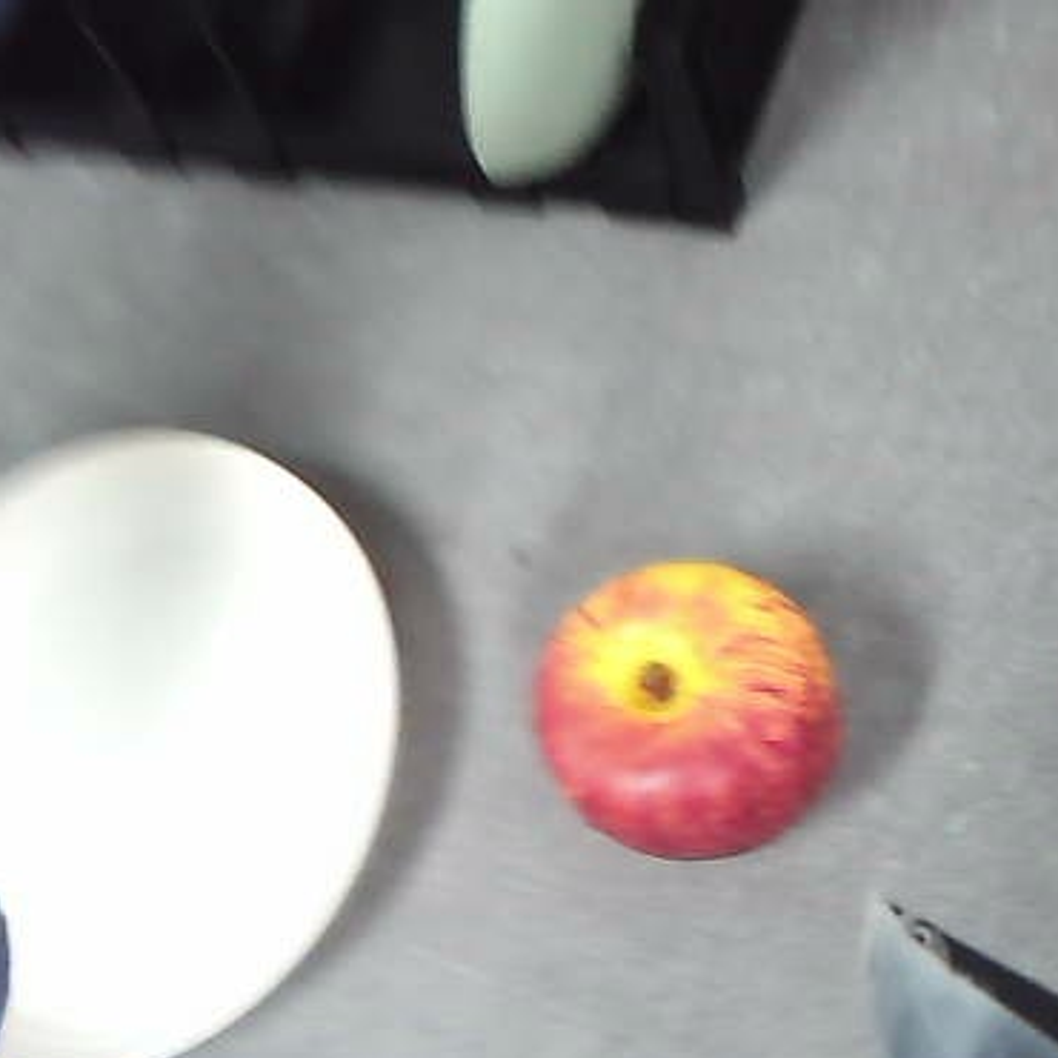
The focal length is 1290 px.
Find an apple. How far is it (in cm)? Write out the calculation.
Position in the image: (684, 684)
Edges: (545, 746), (834, 673)
Apparent size = sqrt((834 - 545)**2 + (746 - 673)**2) = 298 px
Actual size ~ 6.8 cm
Distance from the camera = focal length * actual size / apparent size = 1290 * 6.8 / 298 = 29.4 cm
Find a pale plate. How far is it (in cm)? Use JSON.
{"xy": [112, 713], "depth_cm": 42.4}
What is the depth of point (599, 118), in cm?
35.5
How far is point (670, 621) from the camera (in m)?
0.298
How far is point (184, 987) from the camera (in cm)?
37.8
